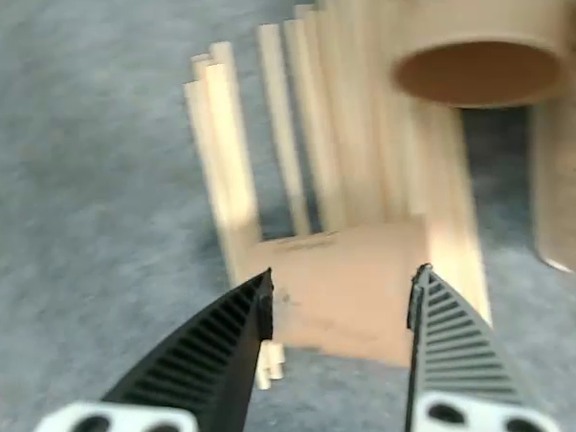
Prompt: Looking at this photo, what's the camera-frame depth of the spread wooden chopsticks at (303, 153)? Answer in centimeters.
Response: 24.1 cm

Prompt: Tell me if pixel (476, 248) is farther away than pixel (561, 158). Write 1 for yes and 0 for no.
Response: 1

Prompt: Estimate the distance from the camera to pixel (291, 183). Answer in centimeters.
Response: 24.5 cm

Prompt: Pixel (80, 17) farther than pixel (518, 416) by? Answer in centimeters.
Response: 18.5 cm

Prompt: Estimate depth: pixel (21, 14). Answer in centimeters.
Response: 26.5 cm

